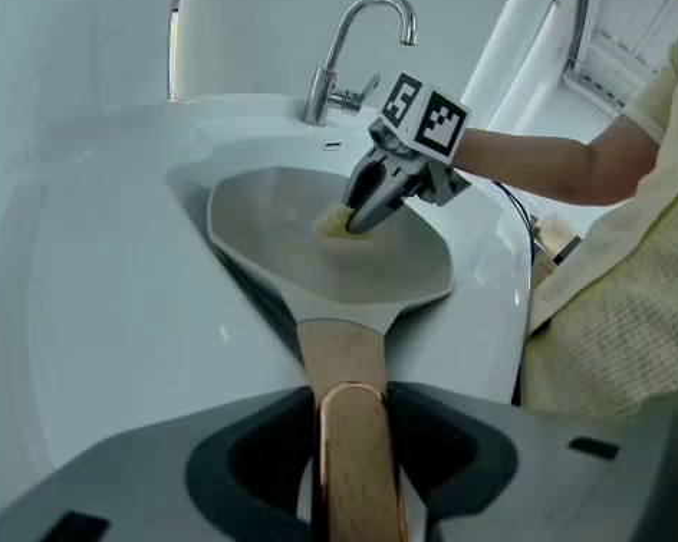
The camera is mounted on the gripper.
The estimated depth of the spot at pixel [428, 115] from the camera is 0.171 meters.
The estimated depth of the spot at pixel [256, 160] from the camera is 0.300 meters.
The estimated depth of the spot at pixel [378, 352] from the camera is 0.114 meters.
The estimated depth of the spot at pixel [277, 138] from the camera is 0.318 meters.
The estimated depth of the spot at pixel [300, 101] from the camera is 0.359 meters.
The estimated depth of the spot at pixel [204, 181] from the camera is 0.252 meters.
